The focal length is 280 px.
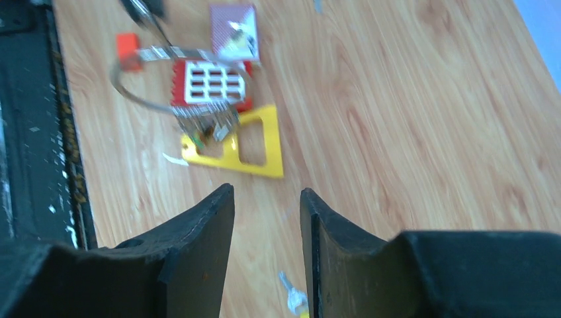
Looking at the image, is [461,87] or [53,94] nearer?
[53,94]

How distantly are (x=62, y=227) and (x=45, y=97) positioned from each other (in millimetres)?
170

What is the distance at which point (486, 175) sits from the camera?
0.406m

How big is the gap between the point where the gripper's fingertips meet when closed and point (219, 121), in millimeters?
231

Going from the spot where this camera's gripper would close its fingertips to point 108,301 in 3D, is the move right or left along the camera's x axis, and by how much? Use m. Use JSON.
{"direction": "left", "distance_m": 0.022}

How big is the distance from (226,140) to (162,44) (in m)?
0.169

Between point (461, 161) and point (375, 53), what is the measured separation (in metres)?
0.201

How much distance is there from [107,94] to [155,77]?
66 mm

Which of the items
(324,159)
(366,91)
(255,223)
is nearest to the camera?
(255,223)

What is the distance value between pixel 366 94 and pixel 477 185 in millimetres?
203

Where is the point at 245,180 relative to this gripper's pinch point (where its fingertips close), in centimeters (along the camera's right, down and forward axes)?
(-3.5, 1.2, 22.0)

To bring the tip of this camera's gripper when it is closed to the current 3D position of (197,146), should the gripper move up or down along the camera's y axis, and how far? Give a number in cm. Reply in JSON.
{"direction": "up", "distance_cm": 3.2}

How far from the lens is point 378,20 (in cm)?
44.1

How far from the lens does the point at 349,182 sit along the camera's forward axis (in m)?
0.383

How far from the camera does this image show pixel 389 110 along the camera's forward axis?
0.411 metres

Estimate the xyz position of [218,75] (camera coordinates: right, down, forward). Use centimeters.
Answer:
(-7.5, -10.3, 35.9)

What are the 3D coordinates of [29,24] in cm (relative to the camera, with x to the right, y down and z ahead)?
(-33.1, -17.7, 37.6)

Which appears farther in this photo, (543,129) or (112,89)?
(543,129)

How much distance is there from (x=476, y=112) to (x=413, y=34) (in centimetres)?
15.3

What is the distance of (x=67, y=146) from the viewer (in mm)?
362

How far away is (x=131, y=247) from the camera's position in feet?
0.240

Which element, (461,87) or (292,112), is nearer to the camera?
(292,112)

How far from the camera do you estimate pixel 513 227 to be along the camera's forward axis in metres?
0.394

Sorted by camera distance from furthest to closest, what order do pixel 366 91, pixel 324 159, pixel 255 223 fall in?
pixel 366 91 > pixel 324 159 > pixel 255 223

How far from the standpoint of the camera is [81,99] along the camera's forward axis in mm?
368

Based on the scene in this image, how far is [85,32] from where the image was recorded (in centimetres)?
38.8

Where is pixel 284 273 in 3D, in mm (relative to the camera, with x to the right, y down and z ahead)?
(9, 143, 351)
